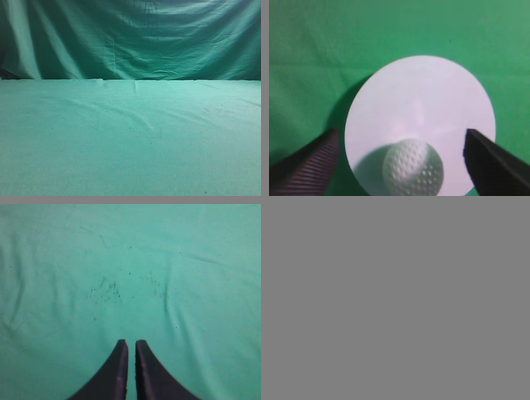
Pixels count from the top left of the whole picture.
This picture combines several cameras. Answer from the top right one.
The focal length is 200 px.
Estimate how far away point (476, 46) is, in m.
0.175
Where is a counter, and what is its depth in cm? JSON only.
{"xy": [306, 61], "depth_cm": 17.7}
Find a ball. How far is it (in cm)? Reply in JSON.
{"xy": [413, 168], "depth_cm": 12.4}
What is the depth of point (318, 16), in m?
0.178
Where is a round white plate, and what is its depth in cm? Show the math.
Pixel: (424, 102)
Edge pixels: (345, 125), (495, 125)
Apparent span = 495 - 345 = 150 px
Physical span: about 12.4 cm
Distance from the camera = focal length * physical span / apparent span = 200 * 12.4 / 150 = 16.5 cm
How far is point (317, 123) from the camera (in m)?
0.175
